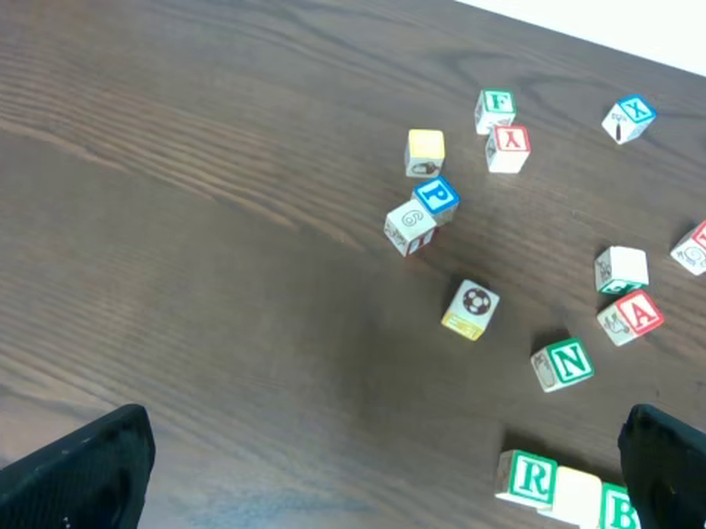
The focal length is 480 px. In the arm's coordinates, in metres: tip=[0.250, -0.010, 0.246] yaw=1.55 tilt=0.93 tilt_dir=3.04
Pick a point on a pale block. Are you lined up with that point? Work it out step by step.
Pale block: at (472, 307)
Spot straight below the gripper: (337, 483)
Gap right in the image ≈ 0.093 m
Gap up in the image ≈ 0.120 m
Image right, in the arm's axes = (cos(yaw), sin(yaw)) = (cos(1.55), sin(1.55)) = (0.021, 1.000)
Image up, in the arm's axes = (-sin(yaw), cos(yaw)) = (-1.000, 0.021)
Move = gap right × image right + gap up × image up = 0.093 × (0.021, 1.000) + 0.120 × (-1.000, 0.021) = (-0.118, 0.096) m
Target = tip + move = (0.250, -0.010) + (-0.118, 0.096) = (0.132, 0.086) m
Length of the move = √((-0.118)² + 0.096²) = 0.152 m
Lined up (within 0.02 m)? 0.152 ≥ 0.02, so no
